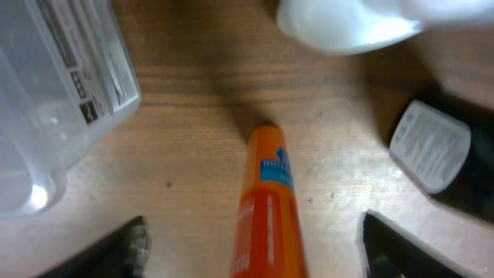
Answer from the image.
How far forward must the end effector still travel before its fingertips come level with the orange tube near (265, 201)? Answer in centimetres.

0.9 centimetres.

